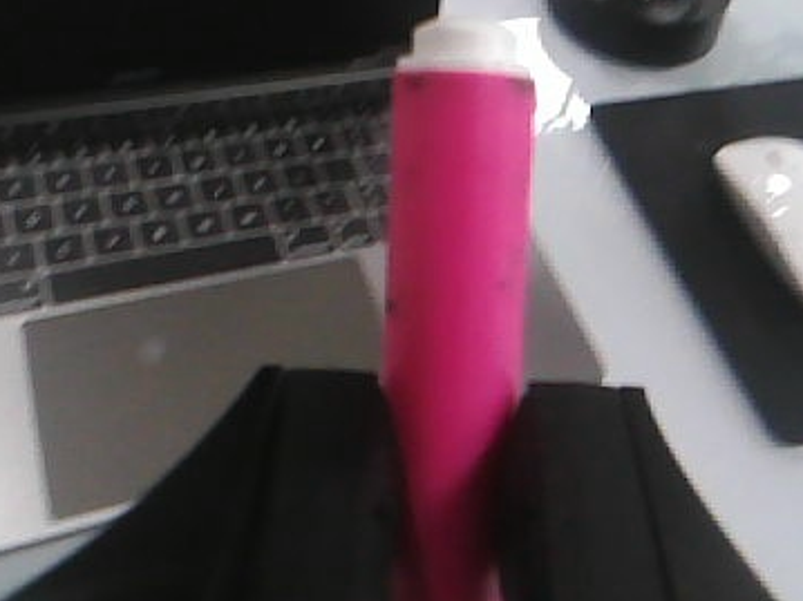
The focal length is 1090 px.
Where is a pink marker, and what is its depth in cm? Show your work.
Location: (464, 101)
Edge pixels: (393, 408), (511, 412)
Size in pixels = √((511 - 393)² + (412 - 408)²) = 118 px
Real size ≈ 1.2 cm
Distance = focal length × real size / size in pixels = 1090 × 1.2 / 118 = 11.1 cm
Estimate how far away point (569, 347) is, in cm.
46.6
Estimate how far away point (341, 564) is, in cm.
8.6
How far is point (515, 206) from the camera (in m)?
0.11
